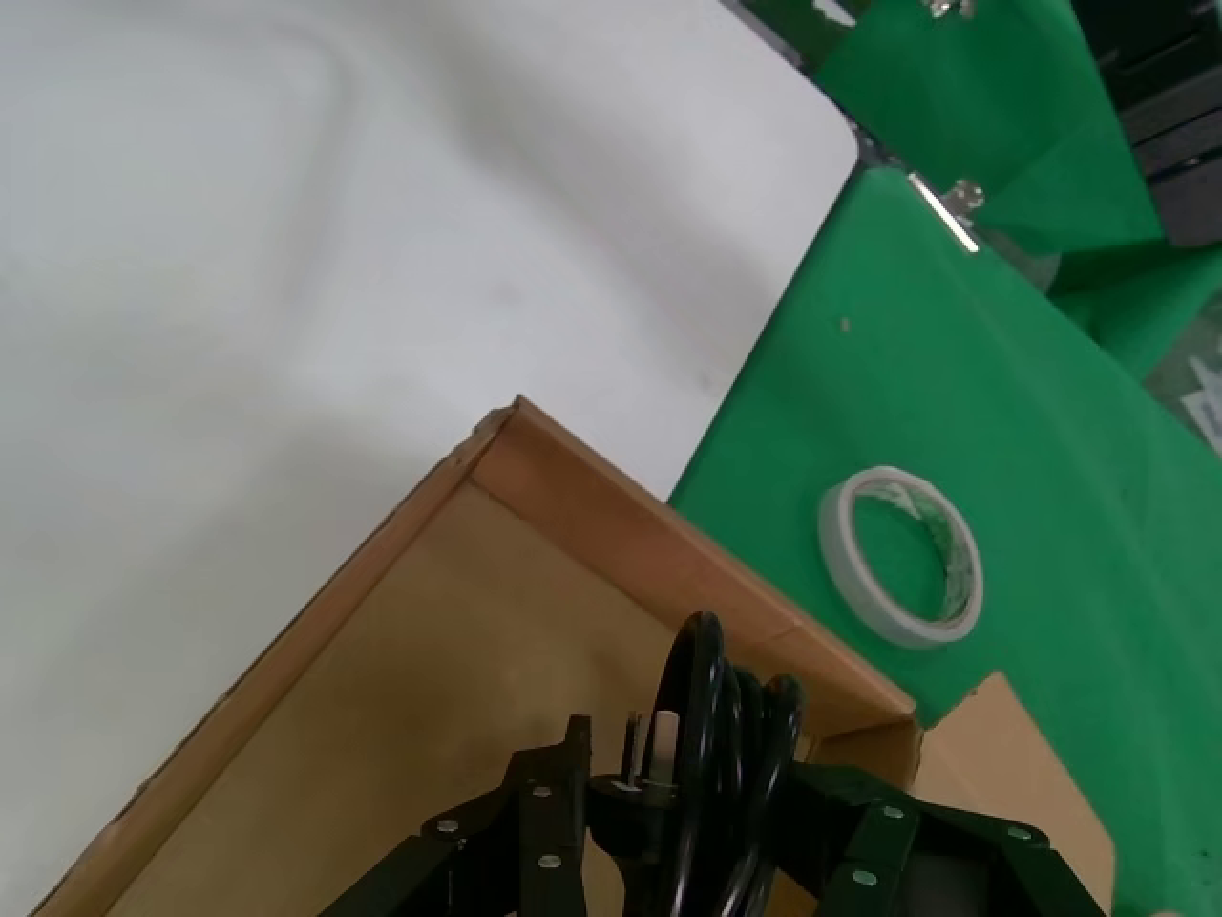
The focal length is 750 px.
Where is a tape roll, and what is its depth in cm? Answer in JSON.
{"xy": [892, 486], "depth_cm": 38.5}
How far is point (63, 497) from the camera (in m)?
0.21
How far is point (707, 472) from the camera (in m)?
0.34
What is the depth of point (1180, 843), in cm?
38.0
